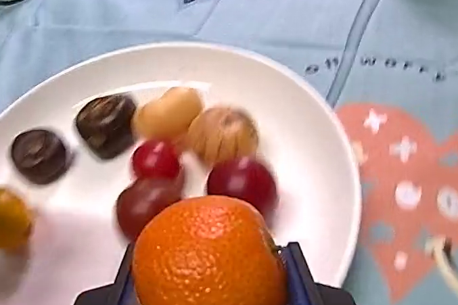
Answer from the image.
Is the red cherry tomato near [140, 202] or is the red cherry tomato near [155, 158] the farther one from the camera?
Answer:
The red cherry tomato near [155, 158]
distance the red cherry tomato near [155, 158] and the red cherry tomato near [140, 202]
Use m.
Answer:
0.04 meters
